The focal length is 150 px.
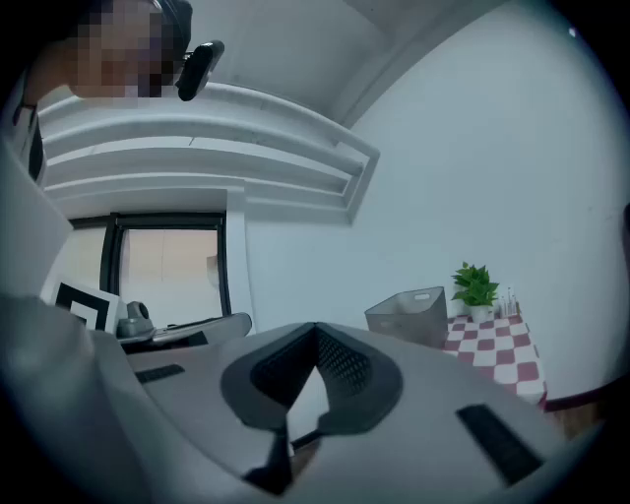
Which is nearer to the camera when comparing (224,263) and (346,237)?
(224,263)

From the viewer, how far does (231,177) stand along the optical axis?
850 mm

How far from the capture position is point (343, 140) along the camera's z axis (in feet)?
2.793

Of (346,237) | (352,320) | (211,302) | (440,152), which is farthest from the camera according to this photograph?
(346,237)

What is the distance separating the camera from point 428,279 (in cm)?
77.5

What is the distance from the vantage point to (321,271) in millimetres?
1017

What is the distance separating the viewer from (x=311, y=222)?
1.102m

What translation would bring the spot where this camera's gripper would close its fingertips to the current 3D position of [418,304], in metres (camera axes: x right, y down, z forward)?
(0.525, 0.231, 0.532)

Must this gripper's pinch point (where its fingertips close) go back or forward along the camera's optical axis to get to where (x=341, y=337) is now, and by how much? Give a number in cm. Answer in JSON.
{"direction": "back", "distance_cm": 2.5}

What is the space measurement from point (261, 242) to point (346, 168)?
87.8 centimetres

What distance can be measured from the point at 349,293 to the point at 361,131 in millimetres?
1430

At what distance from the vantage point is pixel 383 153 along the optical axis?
3.210 feet

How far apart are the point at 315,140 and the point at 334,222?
0.945 meters

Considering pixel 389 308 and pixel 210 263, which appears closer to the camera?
pixel 389 308

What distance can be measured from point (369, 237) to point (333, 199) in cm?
48.8

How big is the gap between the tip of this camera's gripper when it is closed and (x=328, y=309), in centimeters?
91.9

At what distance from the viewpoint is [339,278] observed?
1081 mm

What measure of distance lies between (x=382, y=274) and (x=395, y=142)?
0.999 meters

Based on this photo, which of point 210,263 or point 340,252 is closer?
point 210,263

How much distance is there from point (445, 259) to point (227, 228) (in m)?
1.226

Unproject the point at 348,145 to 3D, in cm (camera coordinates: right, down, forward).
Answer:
(22.5, -71.7, 89.6)

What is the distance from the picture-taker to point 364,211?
3.886 ft

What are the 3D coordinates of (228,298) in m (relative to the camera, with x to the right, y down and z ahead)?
(-0.558, 0.320, 0.842)

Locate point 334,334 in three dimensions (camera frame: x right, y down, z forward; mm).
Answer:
(11, 54, 86)

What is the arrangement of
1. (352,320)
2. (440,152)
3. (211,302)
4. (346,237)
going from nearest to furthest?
(440,152), (211,302), (352,320), (346,237)

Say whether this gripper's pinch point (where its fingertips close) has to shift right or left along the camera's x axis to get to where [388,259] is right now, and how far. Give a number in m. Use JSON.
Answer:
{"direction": "right", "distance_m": 0.531}

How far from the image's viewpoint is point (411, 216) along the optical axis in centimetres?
85.3
